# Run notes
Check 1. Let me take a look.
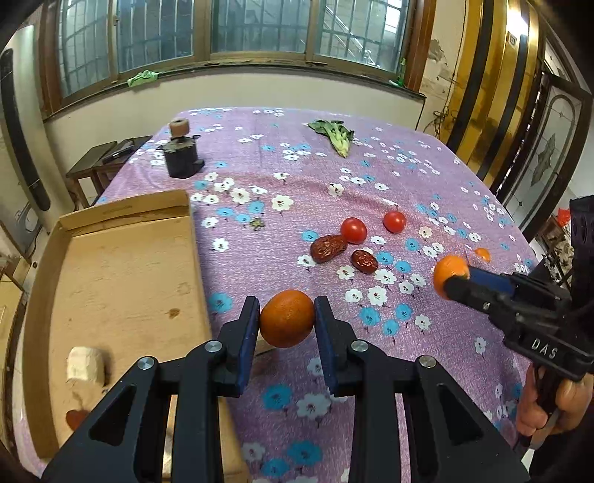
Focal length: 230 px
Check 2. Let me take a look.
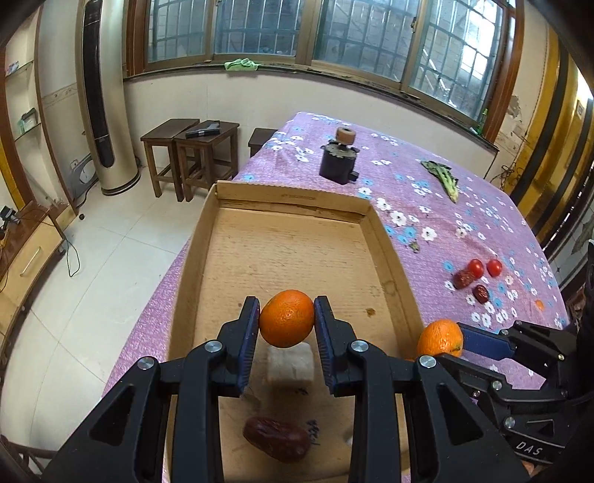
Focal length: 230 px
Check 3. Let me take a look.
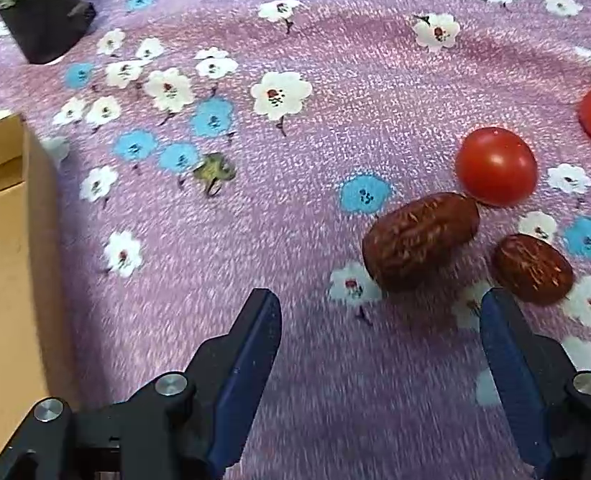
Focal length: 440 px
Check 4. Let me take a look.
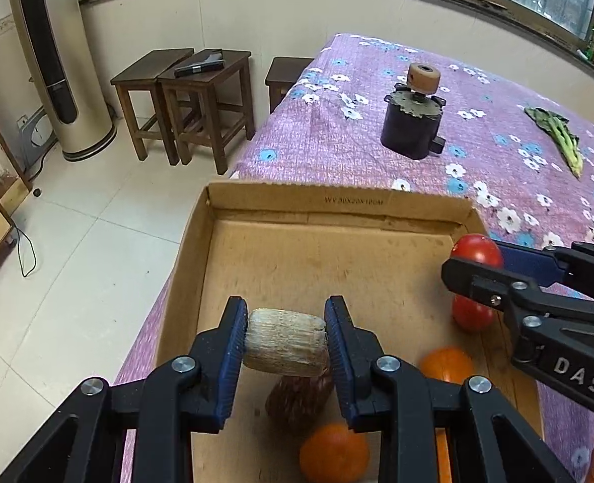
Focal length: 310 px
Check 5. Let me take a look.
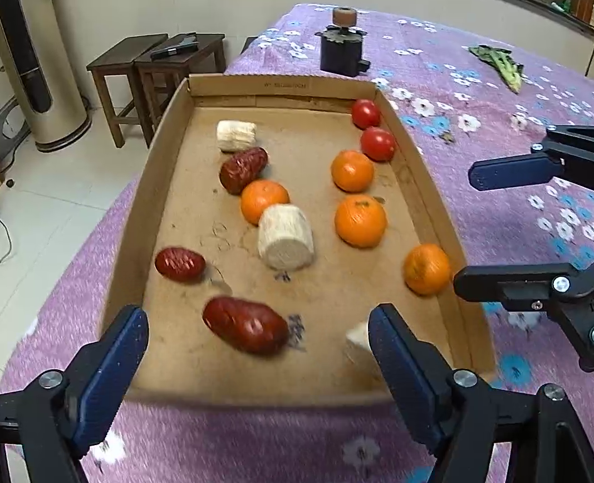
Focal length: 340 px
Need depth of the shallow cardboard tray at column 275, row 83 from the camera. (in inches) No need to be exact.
roughly 13 inches
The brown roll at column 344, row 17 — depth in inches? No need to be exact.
roughly 15 inches
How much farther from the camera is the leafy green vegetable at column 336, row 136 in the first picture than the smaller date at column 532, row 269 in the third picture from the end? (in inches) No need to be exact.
12 inches
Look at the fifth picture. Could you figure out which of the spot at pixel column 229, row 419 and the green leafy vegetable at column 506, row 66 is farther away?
the green leafy vegetable at column 506, row 66
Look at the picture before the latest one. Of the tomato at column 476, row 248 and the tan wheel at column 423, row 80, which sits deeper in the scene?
the tan wheel
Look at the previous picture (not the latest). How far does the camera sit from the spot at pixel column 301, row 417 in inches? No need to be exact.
roughly 5 inches
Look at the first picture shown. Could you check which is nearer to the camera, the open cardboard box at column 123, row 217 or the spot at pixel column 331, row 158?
the open cardboard box at column 123, row 217
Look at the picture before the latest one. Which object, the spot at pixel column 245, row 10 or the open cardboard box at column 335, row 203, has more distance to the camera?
the spot at pixel column 245, row 10
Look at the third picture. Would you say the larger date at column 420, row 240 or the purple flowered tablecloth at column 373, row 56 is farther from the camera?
the purple flowered tablecloth
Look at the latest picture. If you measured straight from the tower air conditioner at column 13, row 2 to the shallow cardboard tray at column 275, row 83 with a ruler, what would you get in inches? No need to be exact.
roughly 63 inches
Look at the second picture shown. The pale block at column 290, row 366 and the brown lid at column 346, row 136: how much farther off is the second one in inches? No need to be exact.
roughly 8 inches
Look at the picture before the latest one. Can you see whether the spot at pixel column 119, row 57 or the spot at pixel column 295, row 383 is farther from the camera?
the spot at pixel column 119, row 57
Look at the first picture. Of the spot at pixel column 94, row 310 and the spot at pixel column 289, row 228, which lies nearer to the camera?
the spot at pixel column 94, row 310
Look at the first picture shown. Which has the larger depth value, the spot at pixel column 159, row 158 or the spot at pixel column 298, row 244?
the spot at pixel column 159, row 158
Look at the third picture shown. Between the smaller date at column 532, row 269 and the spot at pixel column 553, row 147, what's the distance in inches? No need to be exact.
roughly 3 inches
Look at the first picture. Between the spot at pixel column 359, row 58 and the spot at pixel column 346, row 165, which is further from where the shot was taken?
the spot at pixel column 359, row 58
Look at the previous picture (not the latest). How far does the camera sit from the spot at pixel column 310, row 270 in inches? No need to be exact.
roughly 8 inches
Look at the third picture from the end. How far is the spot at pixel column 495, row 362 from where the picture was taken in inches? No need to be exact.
roughly 4 inches
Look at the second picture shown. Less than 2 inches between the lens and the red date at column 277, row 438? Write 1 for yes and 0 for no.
0
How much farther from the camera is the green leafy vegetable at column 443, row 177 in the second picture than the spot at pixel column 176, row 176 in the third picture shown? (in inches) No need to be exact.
11 inches
